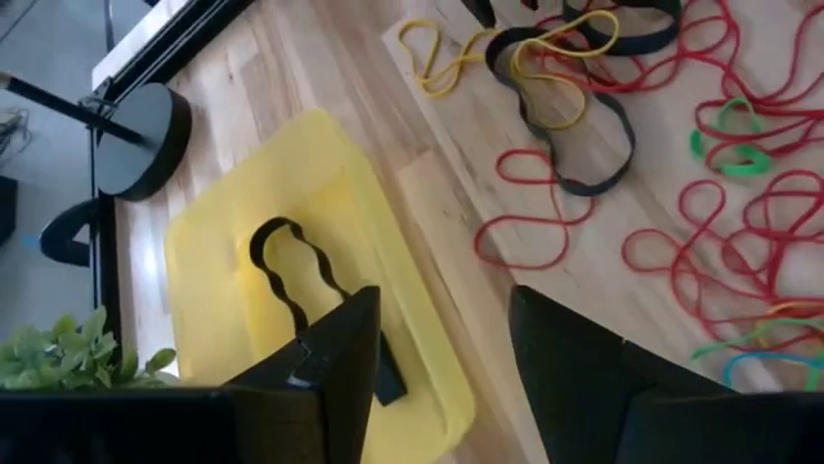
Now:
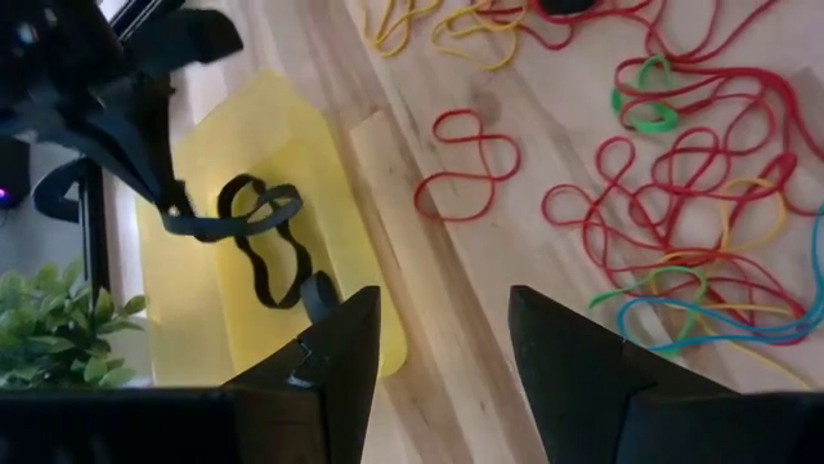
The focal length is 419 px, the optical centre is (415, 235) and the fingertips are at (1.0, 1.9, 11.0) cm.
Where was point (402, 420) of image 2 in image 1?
out of view
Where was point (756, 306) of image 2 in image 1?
out of view
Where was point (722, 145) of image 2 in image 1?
out of view
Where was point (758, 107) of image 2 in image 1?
out of view
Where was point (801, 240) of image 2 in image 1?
out of view
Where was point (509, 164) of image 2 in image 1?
[582, 208]
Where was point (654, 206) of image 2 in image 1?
[752, 252]
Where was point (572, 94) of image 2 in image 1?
[645, 137]
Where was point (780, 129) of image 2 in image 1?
out of view
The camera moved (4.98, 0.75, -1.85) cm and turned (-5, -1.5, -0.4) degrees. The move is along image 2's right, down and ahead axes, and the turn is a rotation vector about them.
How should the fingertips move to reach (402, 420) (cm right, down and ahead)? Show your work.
Same point in image 1: out of view, so can't triangulate
Estimated depth ≈ 27.9 cm
Right of the camera = (x - centre x) * depth / focal length = (402 - 415) * 27.9 / 419 = -0.9 cm
Down from the camera = (y - centre y) * depth / focal length = (420 - 235) * 27.9 / 419 = 12.3 cm
From the fingertips = (right, down, depth) - fingertips = (-0.9, 12.3, 27.9) - (1.0, 1.9, 11.0) = (-1.9, 10.4, 16.9) cm
If I closed now, would that point be between the fingertips? no
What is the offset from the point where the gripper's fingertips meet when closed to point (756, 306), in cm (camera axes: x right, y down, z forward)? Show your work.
Same point in image 1: out of view, so can't triangulate
Estimated depth ≈ 20.0 cm
Right of the camera ≈ 16.5 cm
Down from the camera ≈ 3.4 cm
From the fingertips = (right, down, depth) - fingertips = (16.5, 3.4, 20.0) - (1.0, 1.9, 11.0) = (15.5, 1.5, 9.0) cm
If I closed now, would that point be between the fingertips? no
